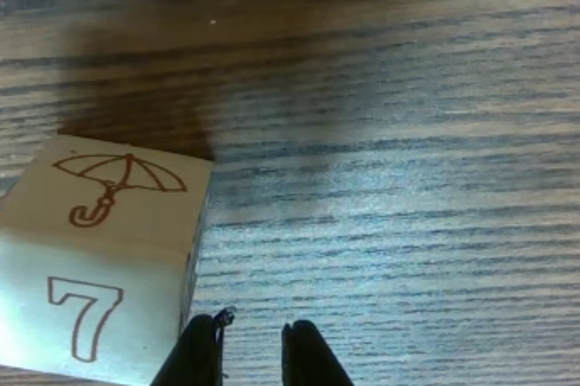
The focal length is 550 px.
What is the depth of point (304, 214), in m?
0.111
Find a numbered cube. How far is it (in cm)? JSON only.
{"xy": [93, 263], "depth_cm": 8.0}
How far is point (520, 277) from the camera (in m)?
0.116
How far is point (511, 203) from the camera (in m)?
0.107
